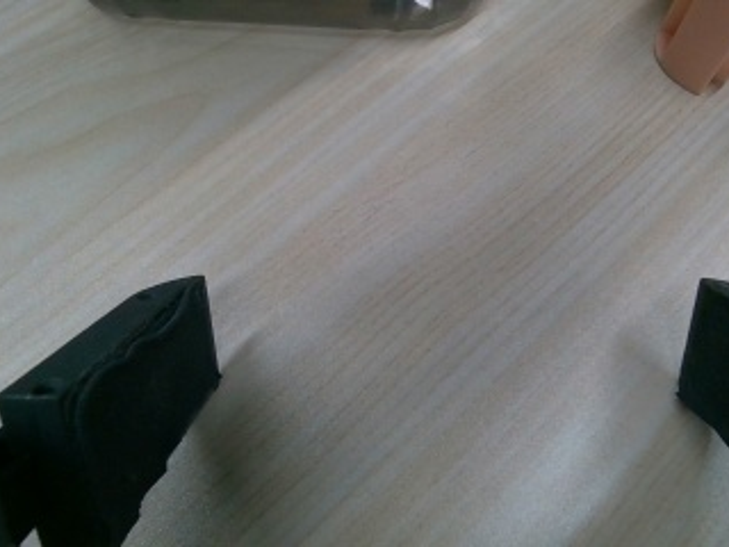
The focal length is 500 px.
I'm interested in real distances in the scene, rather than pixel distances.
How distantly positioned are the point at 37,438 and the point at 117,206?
79 millimetres

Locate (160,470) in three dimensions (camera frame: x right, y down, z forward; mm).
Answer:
(-28, 27, 71)

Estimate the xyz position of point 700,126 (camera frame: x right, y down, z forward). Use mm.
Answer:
(88, -38, 121)

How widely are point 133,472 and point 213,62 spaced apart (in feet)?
0.379

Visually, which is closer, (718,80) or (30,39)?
(718,80)

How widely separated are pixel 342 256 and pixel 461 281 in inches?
1.07

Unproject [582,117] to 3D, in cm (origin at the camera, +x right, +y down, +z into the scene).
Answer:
(5.7, -4.1, 12.5)

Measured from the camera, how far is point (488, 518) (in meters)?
0.088

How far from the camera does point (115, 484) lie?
0.061m

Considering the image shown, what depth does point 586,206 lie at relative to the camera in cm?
11.4

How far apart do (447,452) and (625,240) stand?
63mm

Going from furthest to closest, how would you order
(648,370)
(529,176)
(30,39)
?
(30,39)
(529,176)
(648,370)

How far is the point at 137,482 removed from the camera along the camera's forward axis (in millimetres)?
66

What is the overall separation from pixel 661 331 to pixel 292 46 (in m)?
0.122

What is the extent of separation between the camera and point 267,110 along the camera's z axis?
133 mm

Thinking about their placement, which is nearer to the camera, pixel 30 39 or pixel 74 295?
pixel 74 295

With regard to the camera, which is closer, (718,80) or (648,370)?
(648,370)

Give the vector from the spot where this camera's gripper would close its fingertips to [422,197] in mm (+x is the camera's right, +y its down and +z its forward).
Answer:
(-5, -26, 6)

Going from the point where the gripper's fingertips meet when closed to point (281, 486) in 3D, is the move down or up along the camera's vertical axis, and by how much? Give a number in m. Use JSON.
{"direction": "down", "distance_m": 0.032}

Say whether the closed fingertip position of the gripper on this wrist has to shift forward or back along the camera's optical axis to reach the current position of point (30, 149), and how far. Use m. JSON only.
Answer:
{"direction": "forward", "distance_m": 0.021}

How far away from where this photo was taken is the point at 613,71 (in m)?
0.131

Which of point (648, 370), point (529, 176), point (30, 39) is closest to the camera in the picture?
point (648, 370)

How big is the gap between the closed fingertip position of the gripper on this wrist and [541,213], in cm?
3.2

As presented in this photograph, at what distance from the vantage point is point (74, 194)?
126 mm

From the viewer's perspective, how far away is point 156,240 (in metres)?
0.119

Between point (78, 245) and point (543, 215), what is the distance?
0.109 m

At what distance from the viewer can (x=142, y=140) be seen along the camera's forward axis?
13.2cm
